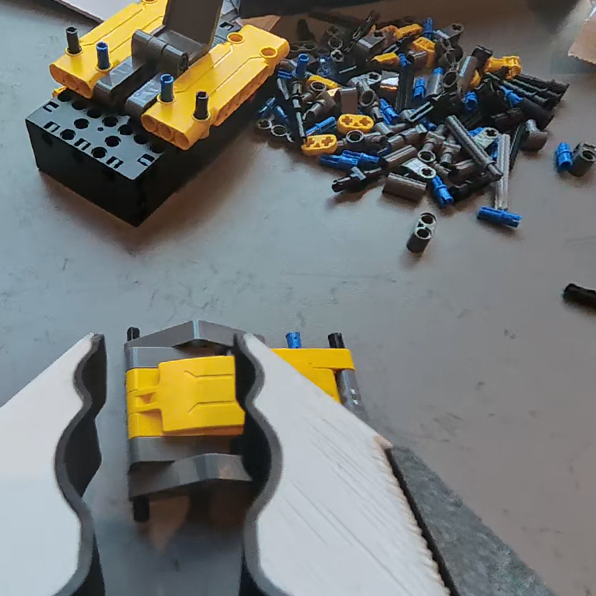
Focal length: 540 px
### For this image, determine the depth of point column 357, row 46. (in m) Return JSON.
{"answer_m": 0.304}

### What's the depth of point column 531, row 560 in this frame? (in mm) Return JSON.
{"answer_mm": 172}

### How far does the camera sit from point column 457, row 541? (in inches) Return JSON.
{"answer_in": 3.2}

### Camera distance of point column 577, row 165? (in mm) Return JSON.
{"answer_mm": 283}

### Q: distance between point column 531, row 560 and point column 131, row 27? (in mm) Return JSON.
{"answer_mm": 251}

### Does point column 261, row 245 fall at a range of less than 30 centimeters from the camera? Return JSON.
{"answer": true}

